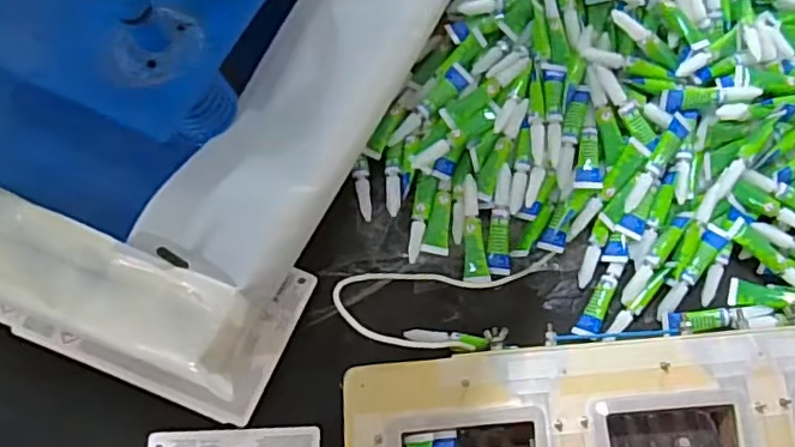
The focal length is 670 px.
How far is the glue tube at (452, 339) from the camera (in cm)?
48.5
